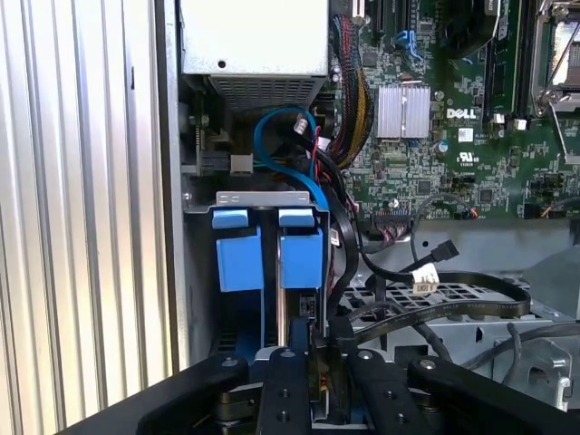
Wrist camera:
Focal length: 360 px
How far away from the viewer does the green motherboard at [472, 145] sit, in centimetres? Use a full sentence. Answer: Measured from the camera, the green motherboard at [472, 145] is 30.9 centimetres away.
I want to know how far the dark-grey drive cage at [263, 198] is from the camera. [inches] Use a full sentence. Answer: The dark-grey drive cage at [263, 198] lies at roughly 6.6 inches from the camera.
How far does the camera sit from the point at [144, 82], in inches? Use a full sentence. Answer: Measured from the camera, the point at [144, 82] is 12.2 inches away.
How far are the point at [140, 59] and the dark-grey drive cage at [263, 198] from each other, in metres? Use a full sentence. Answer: Taking depth into account, the point at [140, 59] and the dark-grey drive cage at [263, 198] are 0.222 metres apart.
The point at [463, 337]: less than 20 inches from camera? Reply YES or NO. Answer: YES.
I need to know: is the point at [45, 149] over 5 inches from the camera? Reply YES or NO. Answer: YES.
